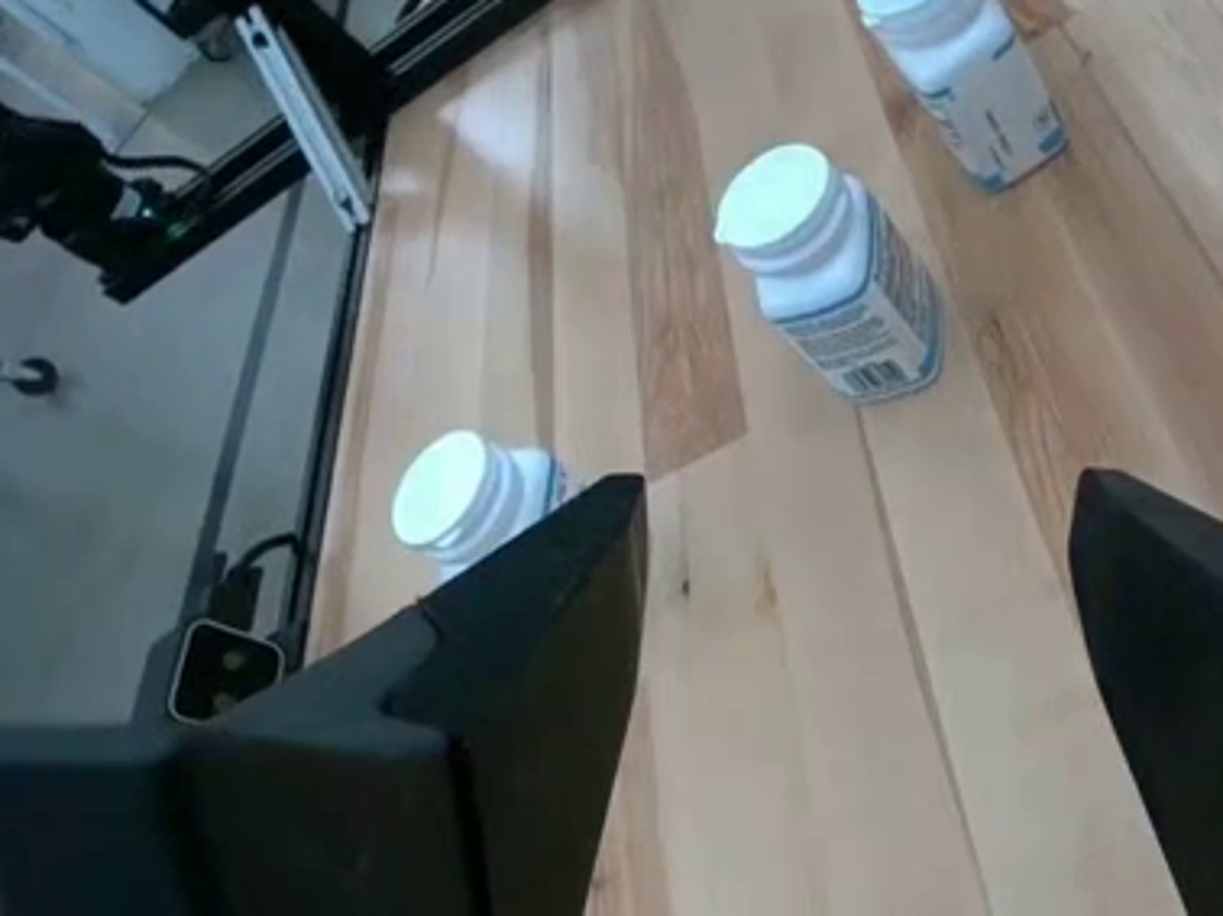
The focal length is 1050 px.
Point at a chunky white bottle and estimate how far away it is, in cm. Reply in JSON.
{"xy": [842, 286], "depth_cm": 31.7}
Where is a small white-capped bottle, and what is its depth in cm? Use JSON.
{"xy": [483, 490], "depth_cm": 32.5}
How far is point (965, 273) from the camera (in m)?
0.37
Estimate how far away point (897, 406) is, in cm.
35.9
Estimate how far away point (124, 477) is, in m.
2.70
